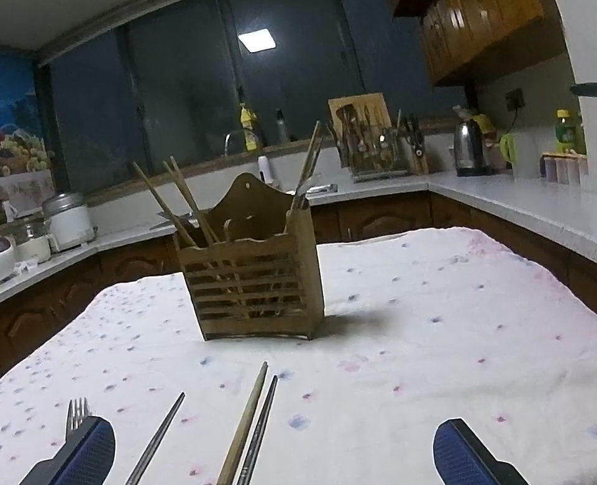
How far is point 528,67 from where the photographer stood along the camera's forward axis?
1289mm

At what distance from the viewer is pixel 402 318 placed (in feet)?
1.346

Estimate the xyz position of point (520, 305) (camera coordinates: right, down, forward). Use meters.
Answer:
(0.251, 0.061, 0.376)

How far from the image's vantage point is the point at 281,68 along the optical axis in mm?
2042

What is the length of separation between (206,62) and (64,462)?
7.730 feet

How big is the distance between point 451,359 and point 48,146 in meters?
2.718

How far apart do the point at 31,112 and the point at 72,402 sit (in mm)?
2526

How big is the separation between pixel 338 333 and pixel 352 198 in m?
1.073

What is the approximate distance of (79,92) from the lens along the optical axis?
2143 mm

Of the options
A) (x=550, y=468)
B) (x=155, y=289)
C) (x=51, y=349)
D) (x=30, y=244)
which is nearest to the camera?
(x=550, y=468)

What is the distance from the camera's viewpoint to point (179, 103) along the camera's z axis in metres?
2.129

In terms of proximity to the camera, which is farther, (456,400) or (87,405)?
(87,405)

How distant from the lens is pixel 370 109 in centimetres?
176.5

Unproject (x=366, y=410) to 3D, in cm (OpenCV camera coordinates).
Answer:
(5.3, 12.4, 26.4)

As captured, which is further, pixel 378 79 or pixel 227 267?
pixel 378 79

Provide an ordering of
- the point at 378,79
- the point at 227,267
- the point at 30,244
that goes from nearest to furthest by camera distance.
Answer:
the point at 227,267 → the point at 30,244 → the point at 378,79

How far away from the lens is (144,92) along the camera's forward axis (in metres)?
2.133

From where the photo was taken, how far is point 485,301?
0.405 m

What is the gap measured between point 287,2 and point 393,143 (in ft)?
3.631

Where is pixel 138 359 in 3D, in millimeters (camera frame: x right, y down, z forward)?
(-195, 139, 421)

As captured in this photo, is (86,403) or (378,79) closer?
(86,403)

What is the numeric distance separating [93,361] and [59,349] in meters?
0.119

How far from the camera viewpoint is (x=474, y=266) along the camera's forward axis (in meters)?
0.521
